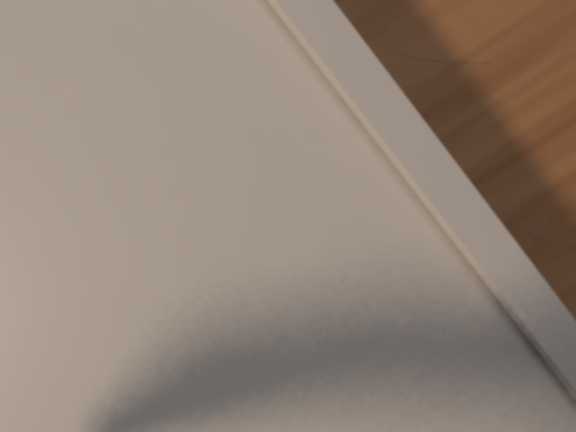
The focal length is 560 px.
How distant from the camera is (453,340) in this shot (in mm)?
120

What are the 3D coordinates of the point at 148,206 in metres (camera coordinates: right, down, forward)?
(-0.029, -0.002, 0.116)

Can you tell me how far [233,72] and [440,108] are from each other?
0.043 metres

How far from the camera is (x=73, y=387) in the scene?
12.1 centimetres

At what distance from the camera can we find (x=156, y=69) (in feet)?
0.369

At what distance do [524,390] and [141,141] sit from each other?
9.7 cm

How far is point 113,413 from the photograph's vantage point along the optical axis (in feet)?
0.399

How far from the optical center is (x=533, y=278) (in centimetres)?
10.9

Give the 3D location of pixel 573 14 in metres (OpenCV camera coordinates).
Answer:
(0.056, -0.039, 0.114)

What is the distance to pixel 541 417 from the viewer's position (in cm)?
12.2

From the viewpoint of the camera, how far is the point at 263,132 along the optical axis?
0.114 metres

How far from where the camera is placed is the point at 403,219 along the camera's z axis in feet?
0.382
